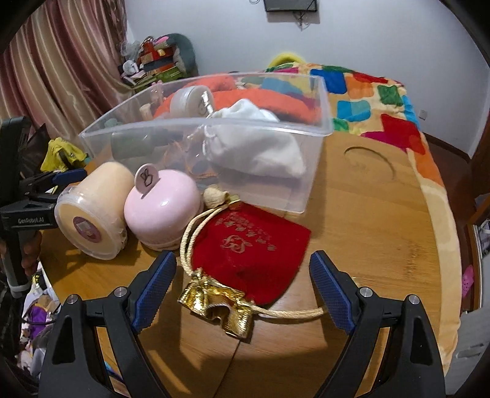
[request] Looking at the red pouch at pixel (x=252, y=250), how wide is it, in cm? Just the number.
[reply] 6.7
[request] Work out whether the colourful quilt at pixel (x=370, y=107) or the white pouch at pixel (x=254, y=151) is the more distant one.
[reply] colourful quilt
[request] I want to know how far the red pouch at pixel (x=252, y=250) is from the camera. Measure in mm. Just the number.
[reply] 107
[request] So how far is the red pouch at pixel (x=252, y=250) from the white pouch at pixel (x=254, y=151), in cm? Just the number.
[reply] 5.9
